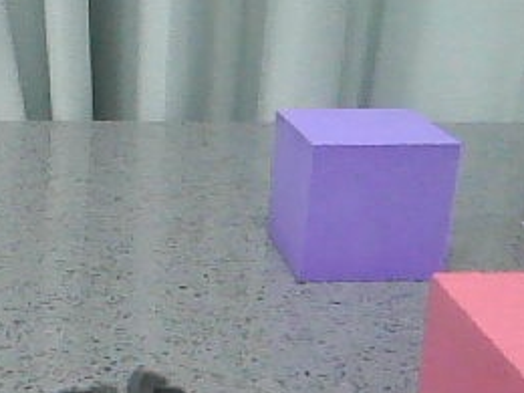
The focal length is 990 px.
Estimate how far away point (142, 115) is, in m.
0.680
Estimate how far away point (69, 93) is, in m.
0.658
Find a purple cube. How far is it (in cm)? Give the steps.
Pixel: (365, 178)
Edge pixels: (271, 195), (454, 195)
Apparent size = 454 - 271 = 183 px
Physical size ~ 7.9 cm
Depth = focal length * physical size / apparent size = 990 * 7.9 / 183 = 42.7 cm
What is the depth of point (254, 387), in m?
0.327
